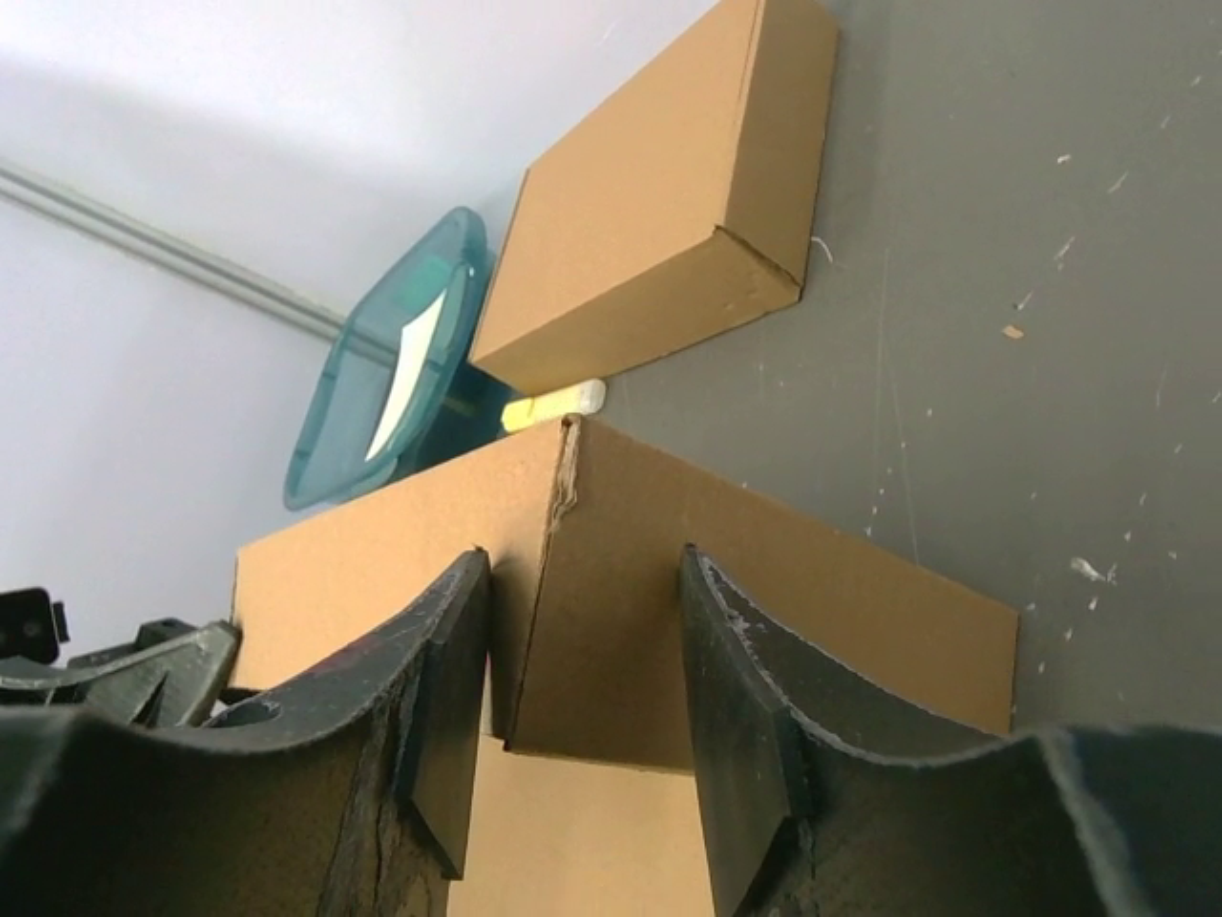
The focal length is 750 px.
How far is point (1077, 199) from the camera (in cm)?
27.4
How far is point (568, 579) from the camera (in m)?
0.14
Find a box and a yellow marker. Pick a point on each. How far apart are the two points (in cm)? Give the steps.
Box: pixel (583, 514), depth ≈ 14.3 cm
Yellow marker: pixel (583, 396), depth ≈ 49.7 cm
Offset across the image ≈ 5.7 cm
Depth offset = 49.7 − 14.3 = 35.4 cm
Distance = √(offset across the image² + depth offset²) = √(5.7² + 35.4²) = 35.9 cm
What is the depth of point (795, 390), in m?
0.36
